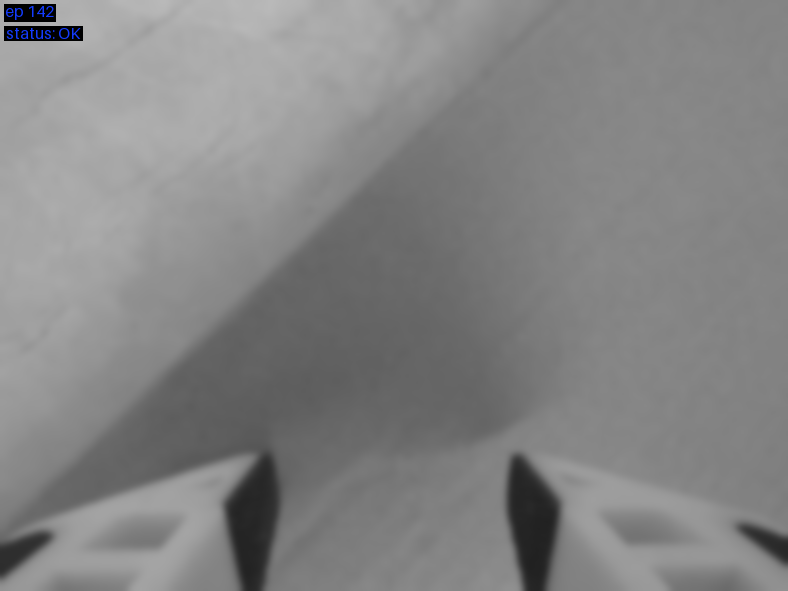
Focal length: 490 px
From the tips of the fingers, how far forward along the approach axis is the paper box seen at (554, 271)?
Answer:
54 mm
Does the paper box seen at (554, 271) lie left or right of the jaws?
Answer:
Right
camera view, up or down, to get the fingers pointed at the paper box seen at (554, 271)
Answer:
Up
